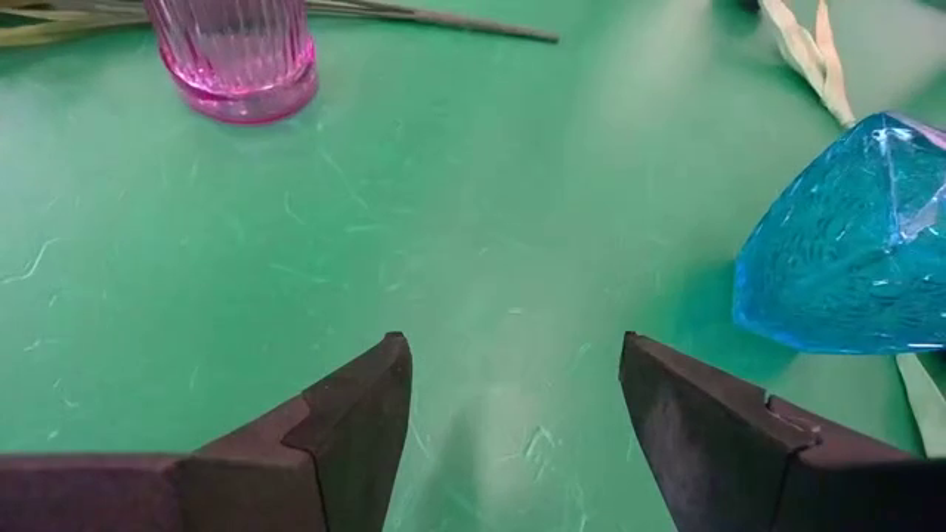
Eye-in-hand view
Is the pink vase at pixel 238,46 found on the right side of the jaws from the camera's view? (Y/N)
N
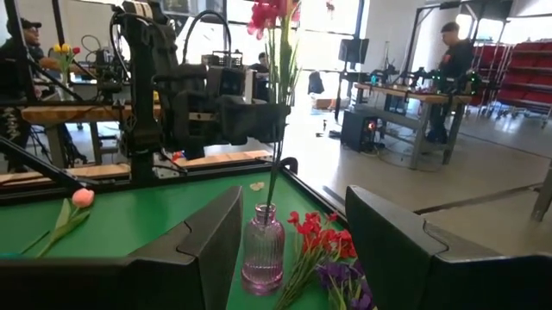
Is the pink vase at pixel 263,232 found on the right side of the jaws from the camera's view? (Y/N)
N
